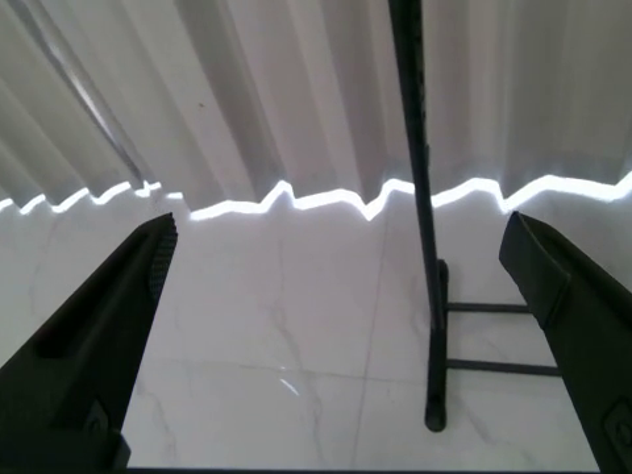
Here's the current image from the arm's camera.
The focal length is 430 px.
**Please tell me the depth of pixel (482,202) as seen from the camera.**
Around 44.2 in.

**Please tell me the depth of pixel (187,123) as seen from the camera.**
Around 45.7 in.

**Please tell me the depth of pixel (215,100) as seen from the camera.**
Around 43.2 in.

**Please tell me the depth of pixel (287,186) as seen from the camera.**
Around 51.8 in.

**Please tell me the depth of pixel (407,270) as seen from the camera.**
Around 41.3 in.

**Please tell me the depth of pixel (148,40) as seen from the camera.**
Around 39.8 in.

